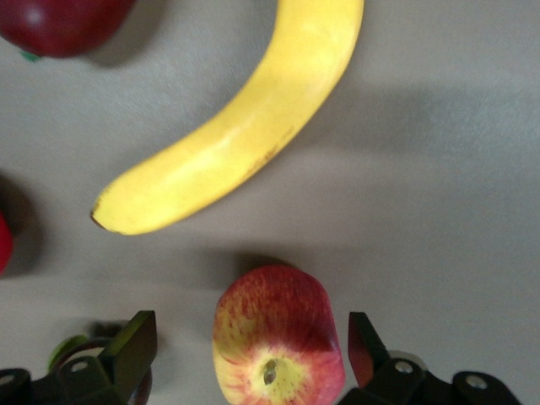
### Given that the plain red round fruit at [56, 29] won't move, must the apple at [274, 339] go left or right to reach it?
left

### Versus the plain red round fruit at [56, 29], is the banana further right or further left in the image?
right

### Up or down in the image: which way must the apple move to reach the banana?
up

